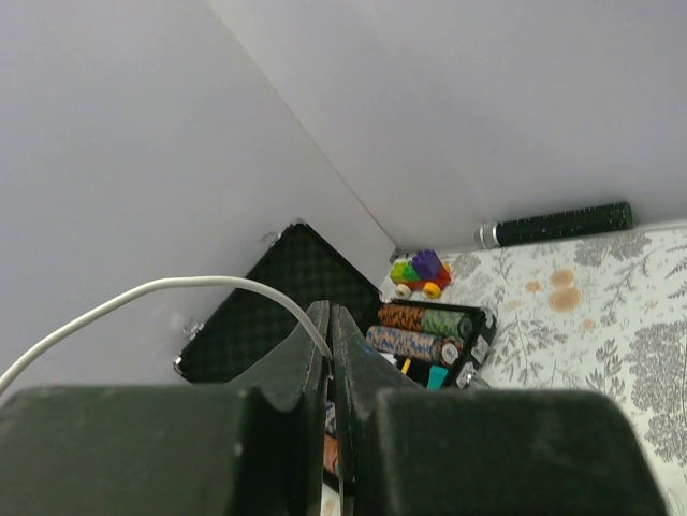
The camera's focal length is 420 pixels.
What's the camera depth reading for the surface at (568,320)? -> That's 52.0 centimeters.
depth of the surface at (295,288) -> About 67.7 centimeters.
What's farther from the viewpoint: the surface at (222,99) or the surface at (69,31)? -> The surface at (222,99) is more distant.
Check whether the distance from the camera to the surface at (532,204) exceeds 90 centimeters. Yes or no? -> No
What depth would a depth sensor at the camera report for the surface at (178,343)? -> Around 61.1 centimeters.
